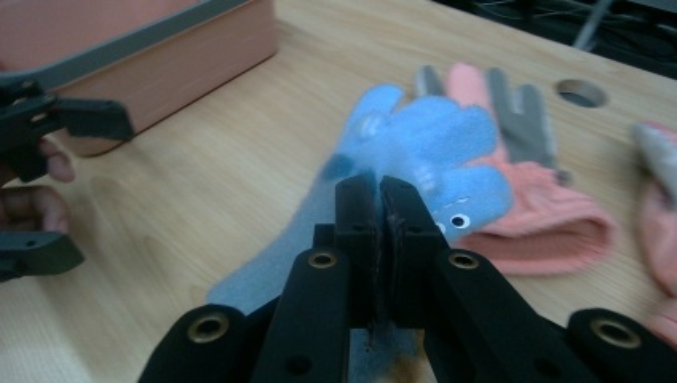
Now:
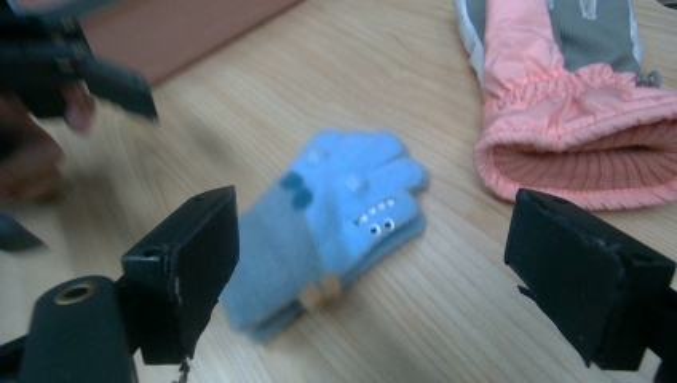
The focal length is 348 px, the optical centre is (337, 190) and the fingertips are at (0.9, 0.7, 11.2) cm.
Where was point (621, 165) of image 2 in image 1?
[552, 243]
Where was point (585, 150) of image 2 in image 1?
[531, 236]
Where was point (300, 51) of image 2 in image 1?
[276, 113]
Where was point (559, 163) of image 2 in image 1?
[514, 243]
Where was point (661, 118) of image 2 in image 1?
[581, 219]
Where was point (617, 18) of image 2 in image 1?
[536, 114]
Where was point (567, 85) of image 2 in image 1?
[513, 179]
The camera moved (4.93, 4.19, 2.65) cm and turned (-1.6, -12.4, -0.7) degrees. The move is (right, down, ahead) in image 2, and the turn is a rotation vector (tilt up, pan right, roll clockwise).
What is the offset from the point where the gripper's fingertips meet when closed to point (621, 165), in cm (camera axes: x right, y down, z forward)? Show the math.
Match in image 1: (552, 243)
Lens distortion: small
Without the rotation = (552, 243) rotated by (1.6, 12.4, 0.7) degrees = (672, 245)
Disparity in y = 245 - 165 = 80 px
Pixels from centre = 245 - 190 = 55 px
Depth = (focal length * move down - pixels from centre * move ahead) / disparity = (348 * 4.19 - 55 * 2.65) / 80 = (1458.12 - 145.75) / 80 = 1312.37 / 80 = 16.4 cm
Right of the camera = (x - centre x) * depth / focal length = (621 - 337) * 16.4 / 348 = 13.4 cm
Down from the camera = (y - centre y) * depth / focal length = (165 - 190) * 16.4 / 348 = -1.2 cm
Offset = (right, down, depth) - fingertips = (13.4, -1.2, 16.4) - (0.9, 0.7, 11.2) = (12.5, -1.9, 5.2) cm
Would closing now pinch that exact spot? no
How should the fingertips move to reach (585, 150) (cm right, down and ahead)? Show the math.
Match in image 1: (531, 236)
Lens distortion: small
Without the rotation = (531, 236) rotated by (1.6, 12.4, 0.7) degrees = (644, 236)
Disparity in y = 236 - 150 = 86 px
Pixels from centre = 236 - 190 = 46 px
Depth = (focal length * move down - pixels from centre * move ahead) / disparity = (348 * 4.19 - 46 * 2.65) / 86 = (1458.12 - 121.9) / 86 = 1336.22 / 86 = 15.5 cm
Right of the camera = (x - centre x) * depth / focal length = (585 - 337) * 15.5 / 348 = 11.0 cm
Down from the camera = (y - centre y) * depth / focal length = (150 - 190) * 15.5 / 348 = -1.8 cm
Offset = (right, down, depth) - fingertips = (11.0, -1.8, 15.5) - (0.9, 0.7, 11.2) = (10.1, -2.5, 4.3) cm
Would closing now pinch that exact spot? no
